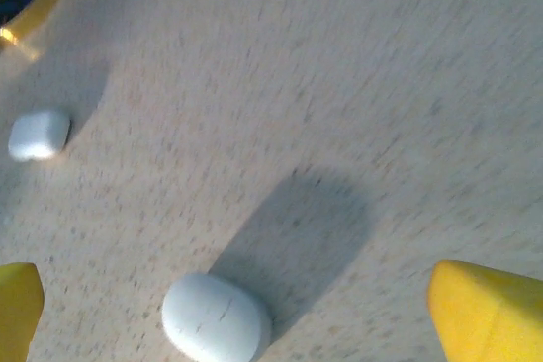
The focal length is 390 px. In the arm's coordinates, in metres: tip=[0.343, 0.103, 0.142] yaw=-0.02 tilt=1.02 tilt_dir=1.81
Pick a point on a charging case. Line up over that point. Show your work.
Charging case: pixel (215, 321)
Spot straight below the gripper: (330, 318)
Error right in the image ~ -0.054 m
Error up in the image ~ -0.001 m
Image right, in the arm's axes = (cos(yaw), sin(yaw)) = (cos(-0.02), sin(-0.02)) = (1.000, -0.020)
Image up, in the arm's axes = (-sin(yaw), cos(yaw)) = (0.020, 1.000)
Move = error right * image right + error up * image up = -0.054 * (1.000, -0.020) + (-0.001) * (0.020, 1.000) = (-0.054, 0.000) m
New position = tip + move = (0.343, 0.103) + (-0.054, 0.000) = (0.289, 0.103) m
Distance to move = sqrt((-0.054)**2 + 0.000**2) = 0.054 m
Lined up before the move (within 0.02 m)? 0.054 >= 0.02, so no
